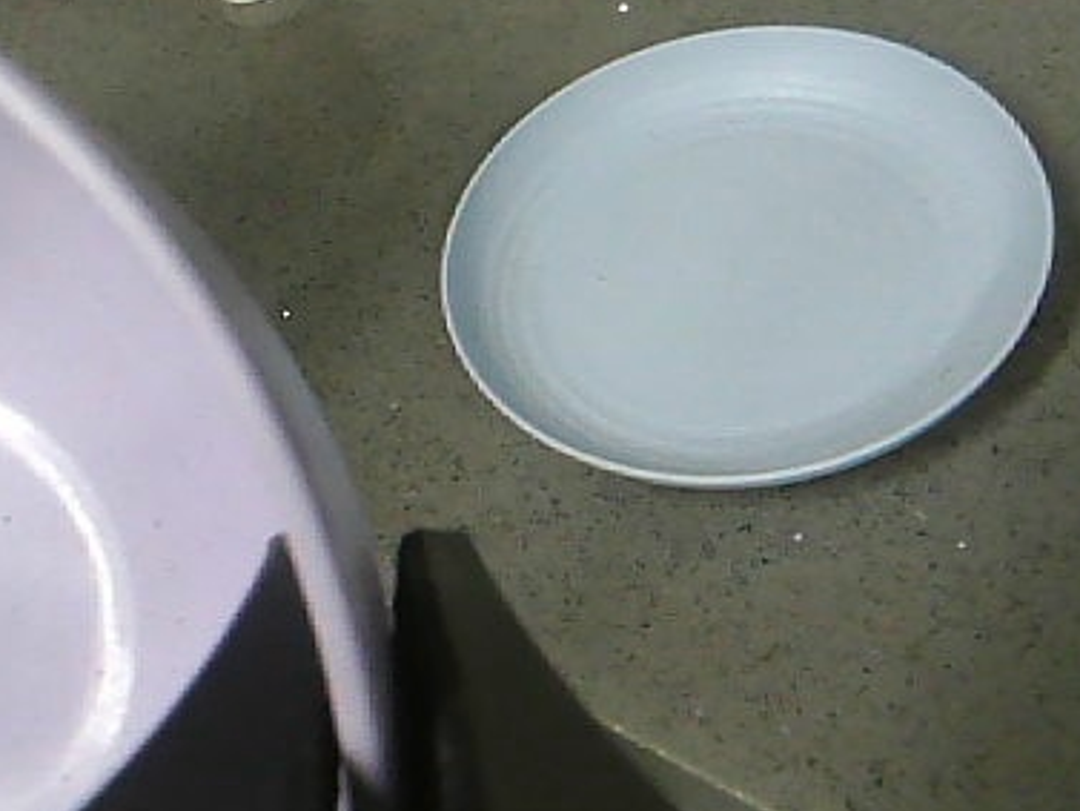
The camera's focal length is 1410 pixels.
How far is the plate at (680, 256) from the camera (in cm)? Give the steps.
Actual span ≈ 21.6 cm
Opposite edges: (445, 256), (1049, 256)
Span in the image = 1049 − 445 = 604 px
Distance = focal length × actual span ÷ span in the image = 1410 × 21.6 ÷ 604 = 50.4 cm
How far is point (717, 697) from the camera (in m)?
0.448
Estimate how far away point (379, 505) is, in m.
0.532
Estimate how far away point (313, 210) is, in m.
0.647
